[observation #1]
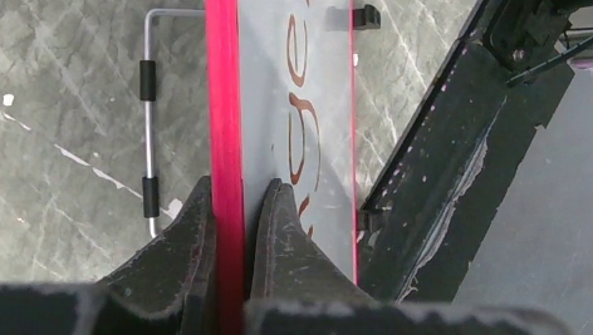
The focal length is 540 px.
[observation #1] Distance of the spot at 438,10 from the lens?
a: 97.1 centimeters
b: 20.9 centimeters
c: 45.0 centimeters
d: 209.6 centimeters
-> c
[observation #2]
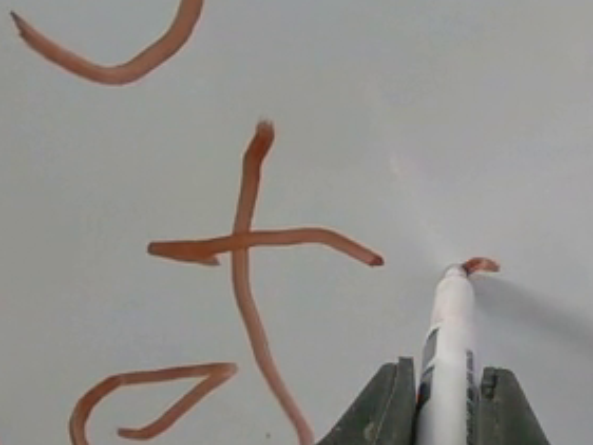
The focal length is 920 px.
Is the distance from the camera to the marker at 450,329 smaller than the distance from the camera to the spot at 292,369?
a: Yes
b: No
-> a
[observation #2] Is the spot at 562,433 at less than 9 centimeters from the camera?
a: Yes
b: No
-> b
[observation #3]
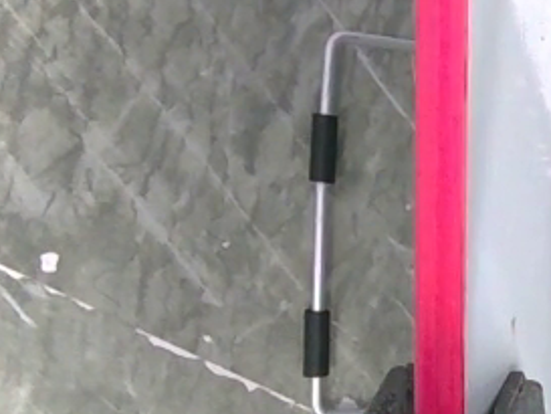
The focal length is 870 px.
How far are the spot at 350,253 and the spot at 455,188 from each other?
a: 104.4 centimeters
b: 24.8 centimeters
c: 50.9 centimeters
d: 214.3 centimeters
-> b
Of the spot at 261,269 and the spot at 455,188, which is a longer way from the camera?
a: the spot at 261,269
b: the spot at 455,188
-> a
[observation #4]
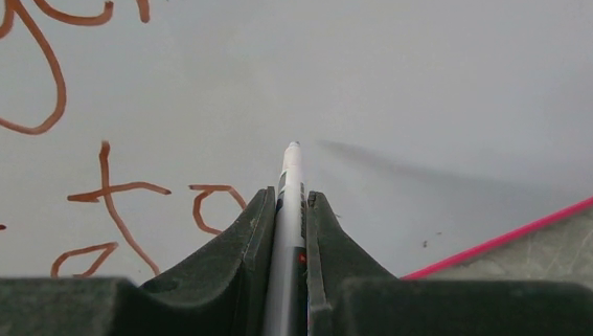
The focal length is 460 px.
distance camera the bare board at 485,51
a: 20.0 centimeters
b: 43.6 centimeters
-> a
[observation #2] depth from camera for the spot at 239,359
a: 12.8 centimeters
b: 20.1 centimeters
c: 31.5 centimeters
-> b
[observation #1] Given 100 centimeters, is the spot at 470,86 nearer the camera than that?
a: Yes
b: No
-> a
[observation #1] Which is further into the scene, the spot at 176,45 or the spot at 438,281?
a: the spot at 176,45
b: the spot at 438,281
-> b
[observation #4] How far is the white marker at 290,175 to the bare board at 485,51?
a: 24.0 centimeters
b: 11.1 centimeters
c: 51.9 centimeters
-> b
